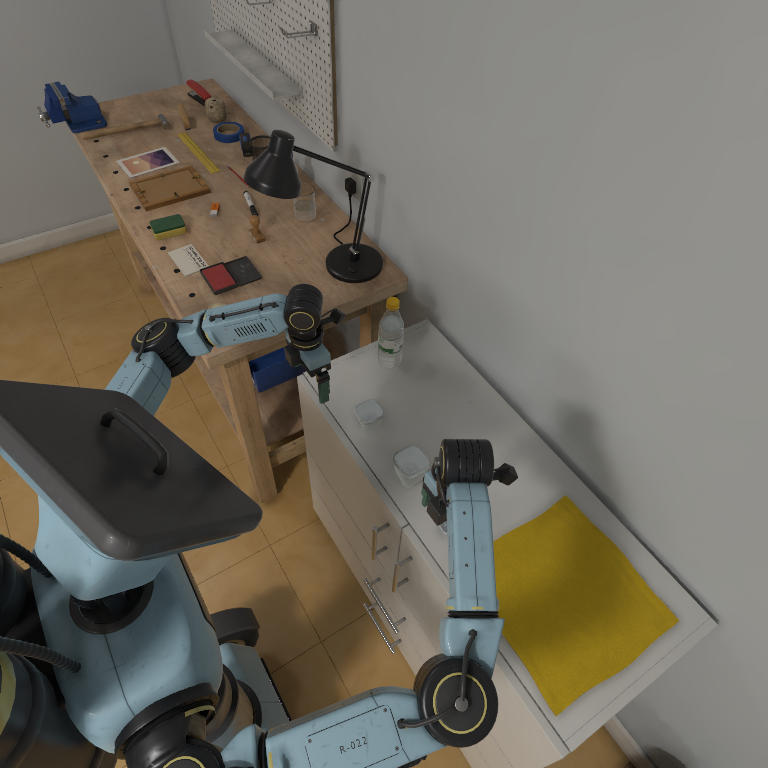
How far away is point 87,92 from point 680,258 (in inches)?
110.90

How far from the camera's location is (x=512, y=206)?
1.186 m

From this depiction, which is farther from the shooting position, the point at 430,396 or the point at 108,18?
the point at 108,18

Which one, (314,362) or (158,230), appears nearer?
(314,362)

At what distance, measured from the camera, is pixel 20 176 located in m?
2.770

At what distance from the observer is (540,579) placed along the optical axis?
46.45 inches

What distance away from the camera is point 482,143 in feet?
3.893

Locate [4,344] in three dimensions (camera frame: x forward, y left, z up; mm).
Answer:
(2629, 1732, 180)

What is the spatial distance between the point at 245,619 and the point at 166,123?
5.799 ft

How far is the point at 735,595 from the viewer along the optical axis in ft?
3.577

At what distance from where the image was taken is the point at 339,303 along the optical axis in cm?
159.9

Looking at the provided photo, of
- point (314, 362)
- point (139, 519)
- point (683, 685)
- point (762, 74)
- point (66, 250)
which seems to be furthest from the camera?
point (66, 250)

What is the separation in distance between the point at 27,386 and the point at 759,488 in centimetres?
107.0

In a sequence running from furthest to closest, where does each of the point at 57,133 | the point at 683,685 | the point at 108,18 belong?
the point at 57,133 → the point at 108,18 → the point at 683,685

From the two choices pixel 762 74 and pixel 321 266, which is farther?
pixel 321 266

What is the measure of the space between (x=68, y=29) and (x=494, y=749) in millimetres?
3095

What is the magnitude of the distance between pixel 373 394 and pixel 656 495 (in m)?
0.685

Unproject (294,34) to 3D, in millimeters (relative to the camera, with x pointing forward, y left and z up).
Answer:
(1522, 236, 924)

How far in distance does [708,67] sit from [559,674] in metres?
1.008

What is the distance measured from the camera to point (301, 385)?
150.1 centimetres

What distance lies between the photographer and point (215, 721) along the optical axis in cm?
112.9

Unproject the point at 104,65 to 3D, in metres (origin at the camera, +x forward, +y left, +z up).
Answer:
(2.649, 1.285, 1.465)

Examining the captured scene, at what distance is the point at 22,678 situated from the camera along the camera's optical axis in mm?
599
